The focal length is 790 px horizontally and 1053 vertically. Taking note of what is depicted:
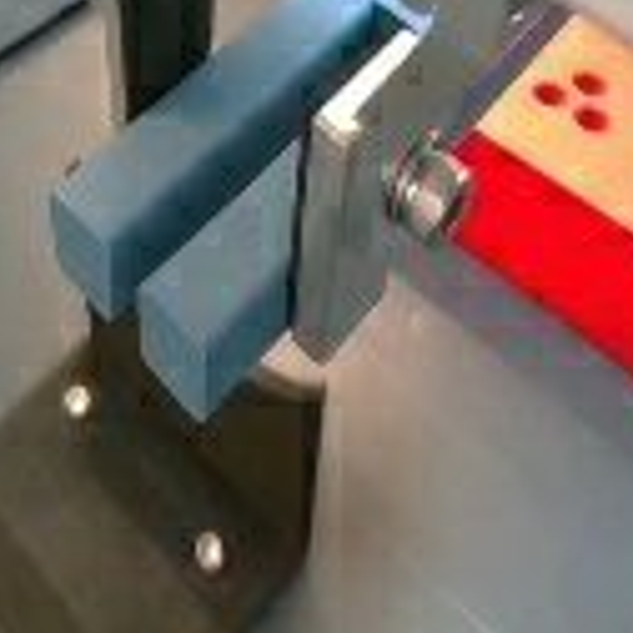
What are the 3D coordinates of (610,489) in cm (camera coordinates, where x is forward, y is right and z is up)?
(32.4, 11.4, -5.2)

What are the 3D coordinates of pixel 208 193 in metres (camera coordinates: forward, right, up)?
(0.142, -0.020, 0.017)

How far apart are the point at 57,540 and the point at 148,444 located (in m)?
0.046

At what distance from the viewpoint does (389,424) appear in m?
0.331

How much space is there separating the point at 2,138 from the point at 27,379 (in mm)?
131

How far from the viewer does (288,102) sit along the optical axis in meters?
0.155

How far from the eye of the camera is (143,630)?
26.7 centimetres

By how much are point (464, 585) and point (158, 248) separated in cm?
20.0

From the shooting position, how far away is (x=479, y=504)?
0.315 m

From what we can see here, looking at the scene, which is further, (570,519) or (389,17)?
(570,519)

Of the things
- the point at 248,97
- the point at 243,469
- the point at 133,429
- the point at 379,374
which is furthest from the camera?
the point at 379,374

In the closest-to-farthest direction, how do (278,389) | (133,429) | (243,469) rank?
(278,389) → (243,469) → (133,429)

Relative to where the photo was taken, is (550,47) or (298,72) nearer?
(298,72)

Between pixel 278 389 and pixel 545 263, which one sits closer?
pixel 278 389

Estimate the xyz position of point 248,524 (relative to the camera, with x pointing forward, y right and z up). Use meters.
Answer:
(0.293, -0.026, -0.059)

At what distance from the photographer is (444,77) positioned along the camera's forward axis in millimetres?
116

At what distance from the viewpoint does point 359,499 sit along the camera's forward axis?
31.1 centimetres

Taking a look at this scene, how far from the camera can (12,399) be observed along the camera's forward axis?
32.1cm

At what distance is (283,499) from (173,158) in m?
0.157

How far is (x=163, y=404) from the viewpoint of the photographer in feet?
1.024

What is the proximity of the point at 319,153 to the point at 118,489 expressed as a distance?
207 mm

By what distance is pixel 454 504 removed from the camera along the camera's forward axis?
0.314m

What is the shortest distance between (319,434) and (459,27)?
15.5cm
